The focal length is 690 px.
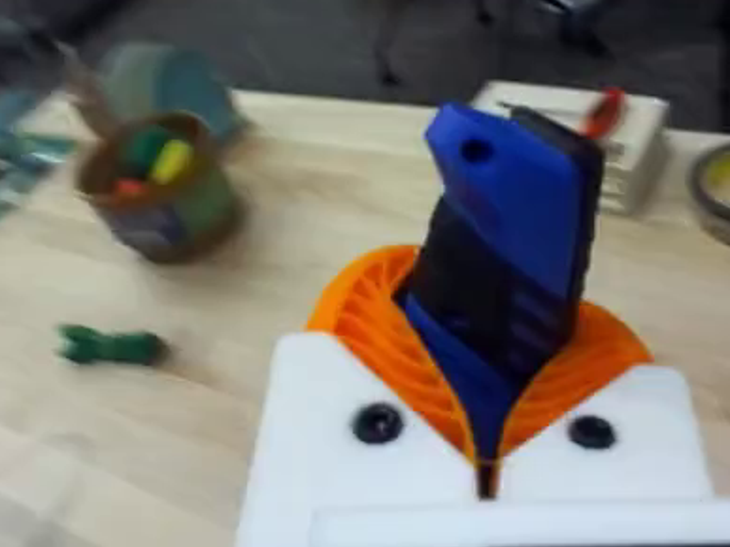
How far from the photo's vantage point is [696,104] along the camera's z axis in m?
2.008

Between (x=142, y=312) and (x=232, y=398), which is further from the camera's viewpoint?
(x=142, y=312)

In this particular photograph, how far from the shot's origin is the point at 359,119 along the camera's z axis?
83.1cm

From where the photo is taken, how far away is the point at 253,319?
647mm

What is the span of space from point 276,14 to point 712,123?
7.417ft

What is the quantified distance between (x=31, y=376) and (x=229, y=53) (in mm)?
2829

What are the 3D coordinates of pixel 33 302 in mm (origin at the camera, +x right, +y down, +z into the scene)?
(-336, 29, 768)

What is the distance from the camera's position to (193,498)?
535mm

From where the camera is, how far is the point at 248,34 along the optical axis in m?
3.348

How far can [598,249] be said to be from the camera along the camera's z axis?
57.2 cm

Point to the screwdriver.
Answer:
(506, 263)

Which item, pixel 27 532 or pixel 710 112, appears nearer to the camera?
pixel 27 532

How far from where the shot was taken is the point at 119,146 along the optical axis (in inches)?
29.95

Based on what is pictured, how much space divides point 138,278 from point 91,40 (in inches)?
140.55

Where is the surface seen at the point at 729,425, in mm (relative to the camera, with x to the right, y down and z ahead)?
(239, 101, 431)

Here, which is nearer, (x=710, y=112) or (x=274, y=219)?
(x=274, y=219)

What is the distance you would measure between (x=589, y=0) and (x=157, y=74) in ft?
7.192

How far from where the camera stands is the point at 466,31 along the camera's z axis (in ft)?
9.072
